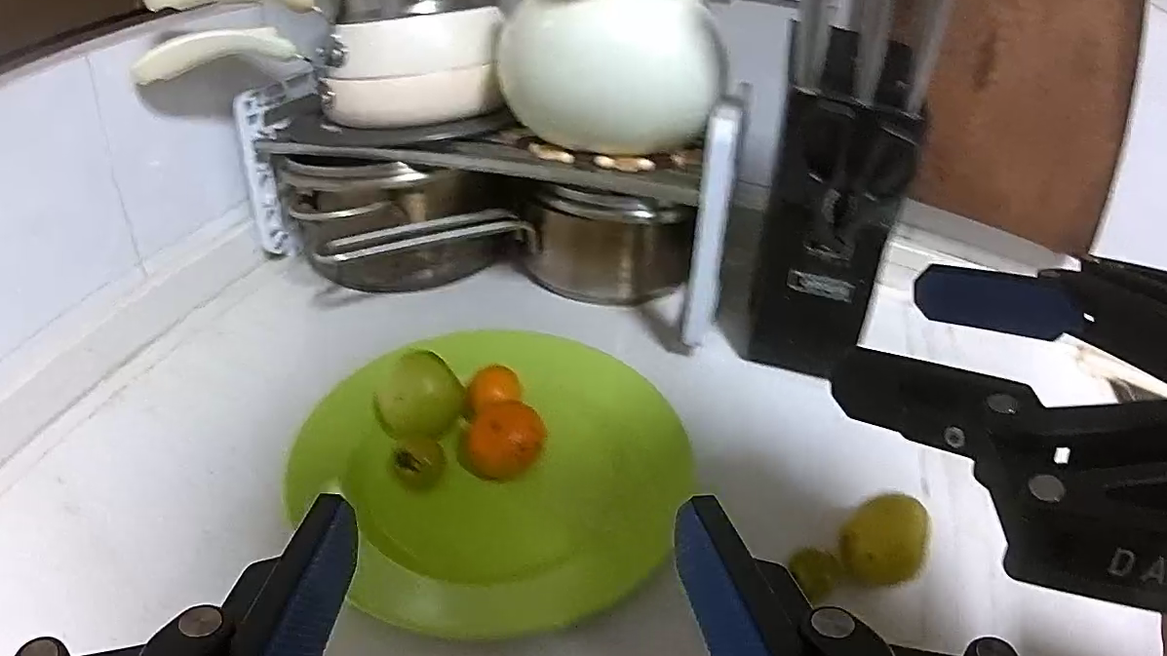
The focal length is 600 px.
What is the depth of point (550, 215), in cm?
44.6
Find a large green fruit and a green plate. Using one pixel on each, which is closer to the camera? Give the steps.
Large green fruit: at (416, 399), depth ≈ 32.8 cm
Green plate: at (471, 558), depth ≈ 28.3 cm
Comparison: 28.3 < 32.8
Closer to the camera: green plate
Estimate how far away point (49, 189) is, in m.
0.33
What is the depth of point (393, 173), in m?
0.42
